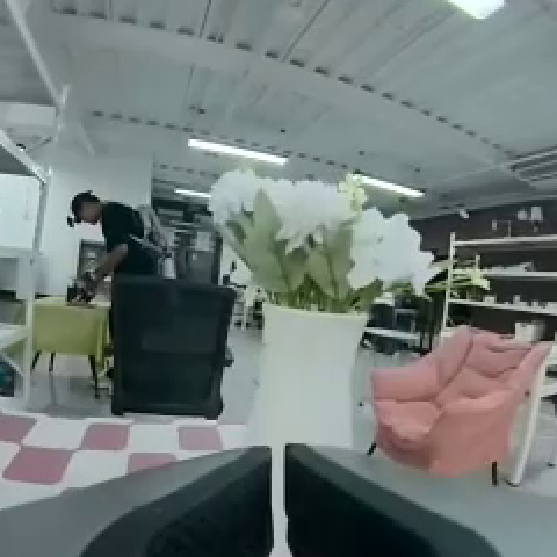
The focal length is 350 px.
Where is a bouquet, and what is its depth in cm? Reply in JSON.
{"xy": [319, 249], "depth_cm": 21.3}
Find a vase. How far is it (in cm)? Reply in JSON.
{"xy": [309, 351], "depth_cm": 23.1}
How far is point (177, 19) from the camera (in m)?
2.22
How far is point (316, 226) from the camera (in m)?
0.21
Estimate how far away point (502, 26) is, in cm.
180.5
